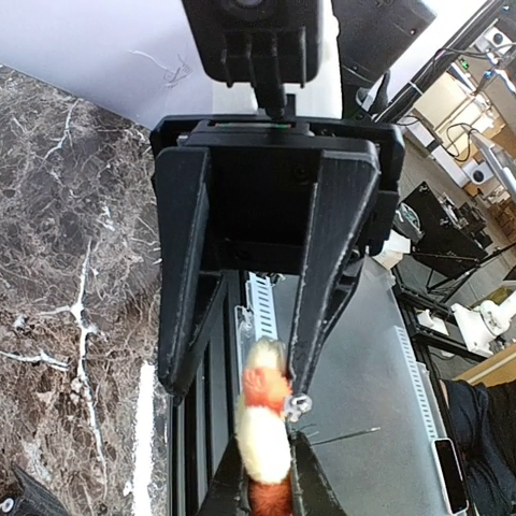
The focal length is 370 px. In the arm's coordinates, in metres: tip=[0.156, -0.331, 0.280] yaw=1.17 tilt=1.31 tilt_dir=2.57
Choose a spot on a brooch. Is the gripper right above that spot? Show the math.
Brooch: pixel (297, 407)
Where the gripper would land: (90, 513)
Gap right in the image: about -0.003 m
Gap up in the image: about 0.005 m
Image right, in the arm's axes = (cos(yaw), sin(yaw)) = (cos(1.17), sin(1.17)) = (0.390, 0.921)
Image up, in the arm's axes = (-sin(yaw), cos(yaw)) = (-0.921, 0.390)
Move = gap right * image right + gap up * image up = -0.003 * (0.390, 0.921) + 0.005 * (-0.921, 0.390) = (-0.006, -0.001) m
Target = tip + move = (0.156, -0.331) + (-0.006, -0.001) = (0.150, -0.332) m
Distance to move = sqrt((-0.006)^2 + (-0.001)^2) = 0.006 m
Lined up (within 0.02 m)? 0.006 < 0.02, so yes
